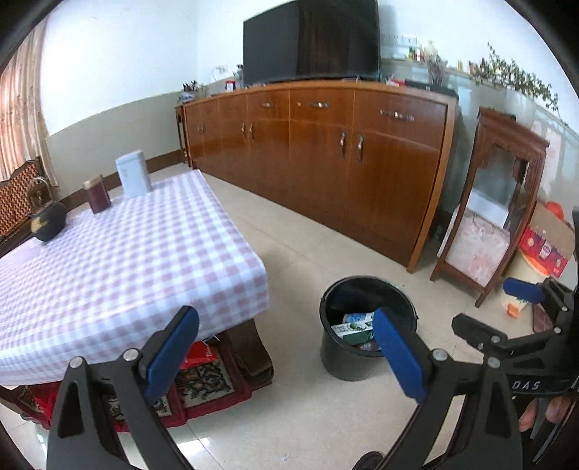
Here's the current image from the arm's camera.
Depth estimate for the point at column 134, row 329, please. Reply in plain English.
The camera sees the point at column 134, row 329 at a depth of 23 centimetres.
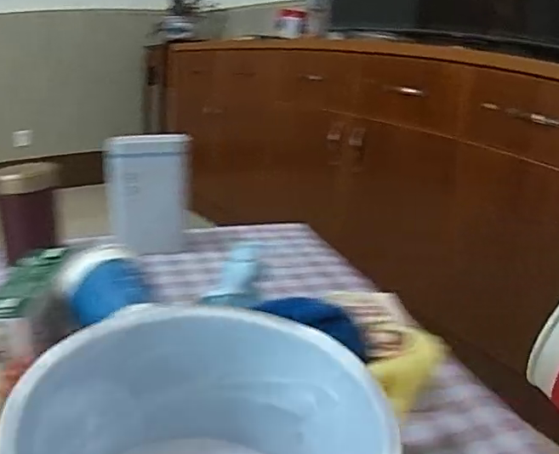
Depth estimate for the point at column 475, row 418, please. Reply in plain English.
The camera sees the point at column 475, row 418 at a depth of 32 centimetres.
